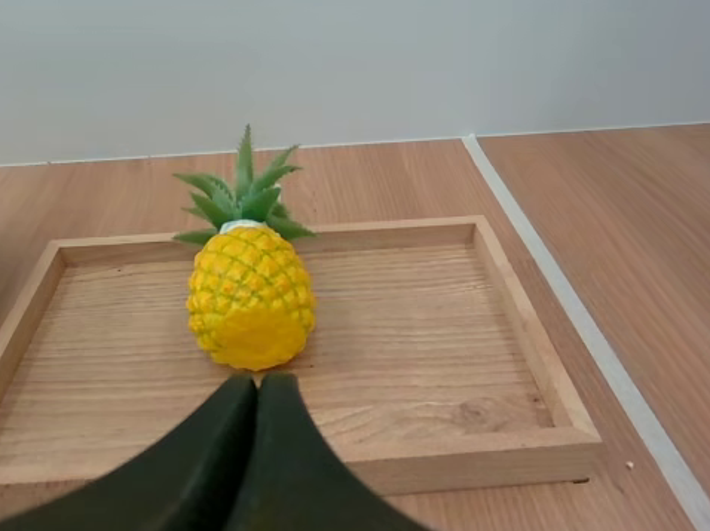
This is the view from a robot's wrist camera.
**Estimate how far from the lens point (x=404, y=239) is. Use millimeters. Format: JSON**
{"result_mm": 344}

**in the picture how much farther away point (x=456, y=114) is than point (x=584, y=241)
Use millimeters. Format: JSON**
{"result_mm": 102}

**please estimate depth for point (x=311, y=37)
Use millimeters. Format: JSON**
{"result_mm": 414}

**How far back from the lens is point (x=77, y=423)? Use millimeters. Format: JSON**
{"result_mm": 248}

**Point (x=318, y=361) is how far from the camera? Use millimeters. Format: JSON**
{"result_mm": 278}

**How far away does point (x=150, y=278) sit from the point where this was shot? Use millimeters. Format: JSON**
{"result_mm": 326}

**What's the length of the vector from point (x=584, y=241) to point (x=77, y=423)? Use millimeters. Format: JSON**
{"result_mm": 303}

